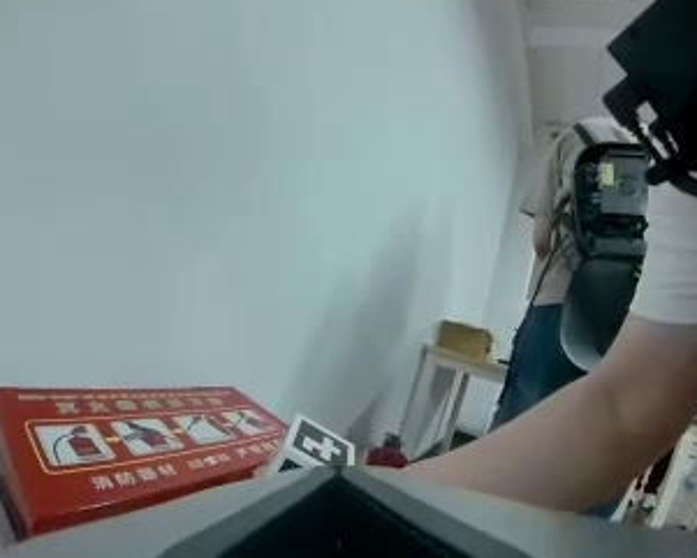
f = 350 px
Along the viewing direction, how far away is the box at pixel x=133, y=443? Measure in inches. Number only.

10.4

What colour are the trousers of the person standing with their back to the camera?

The trousers are blue.

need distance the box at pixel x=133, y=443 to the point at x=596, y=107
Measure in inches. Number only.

147.8

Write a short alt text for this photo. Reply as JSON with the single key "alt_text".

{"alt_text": "A tilted view of a room with a pale wall, a red box with printed pictures at the lower left, and people wearing equipment on the right."}

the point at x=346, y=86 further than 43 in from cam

No

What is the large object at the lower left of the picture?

It is a red fire equipment box with Chinese writing and instruction pictures on it.

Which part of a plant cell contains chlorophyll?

The chloroplasts

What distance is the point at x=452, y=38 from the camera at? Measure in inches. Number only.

46.1

